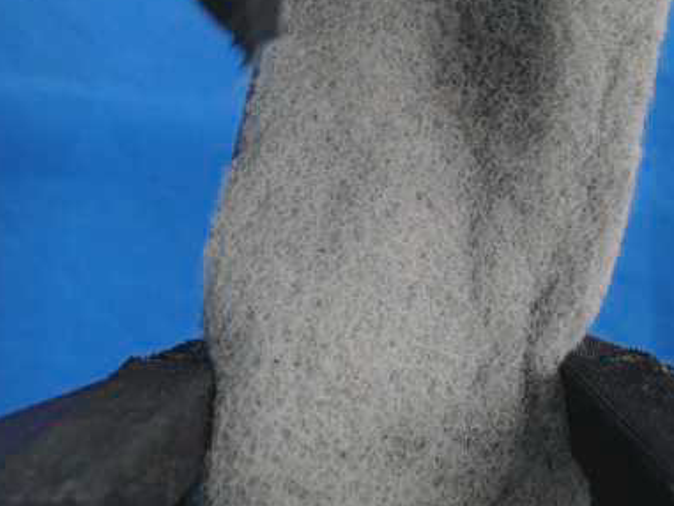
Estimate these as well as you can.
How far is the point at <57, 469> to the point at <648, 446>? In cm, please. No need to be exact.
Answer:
Approximately 6 cm.
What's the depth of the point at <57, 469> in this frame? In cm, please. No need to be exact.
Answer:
It's 10 cm away.
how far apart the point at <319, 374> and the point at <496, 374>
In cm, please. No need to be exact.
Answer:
It comes to 2 cm.
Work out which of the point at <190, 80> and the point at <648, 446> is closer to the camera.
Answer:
Going with the point at <648, 446>.
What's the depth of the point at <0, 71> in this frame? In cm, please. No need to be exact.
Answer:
That's 34 cm.
